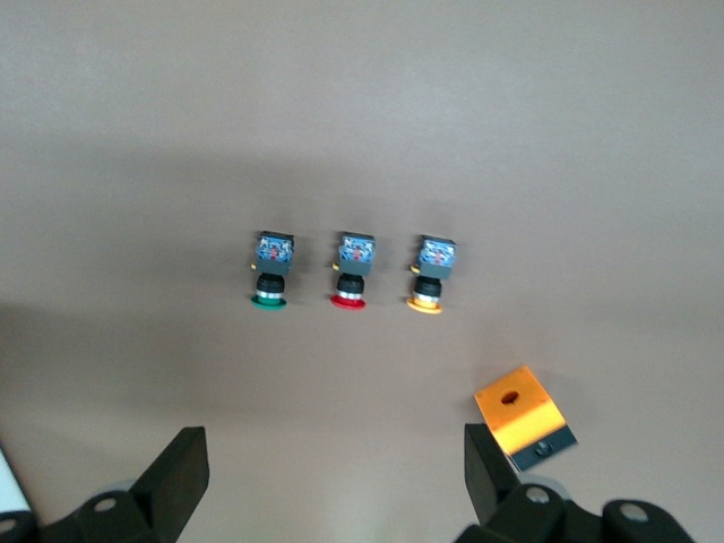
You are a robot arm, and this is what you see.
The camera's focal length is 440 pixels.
the spot at pixel (701, 342) camera range:
0.51 m
camera-to-spot at pixel (83, 405) distance:
0.52 m
distance from the spot at pixel (83, 405) to the spot at pixel (701, 342):
0.74 m
the spot at pixel (663, 406) distance to camera:
0.54 m
